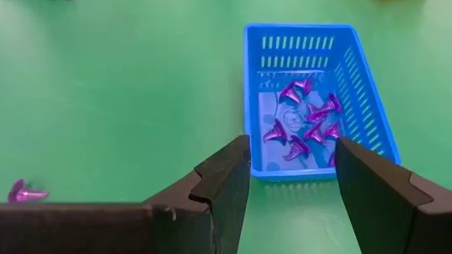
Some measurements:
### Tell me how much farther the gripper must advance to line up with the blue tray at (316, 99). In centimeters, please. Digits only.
17.7

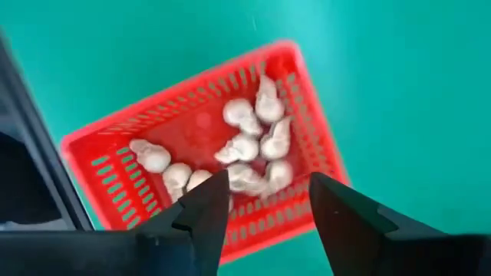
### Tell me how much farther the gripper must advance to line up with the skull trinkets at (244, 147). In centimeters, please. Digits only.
6.0

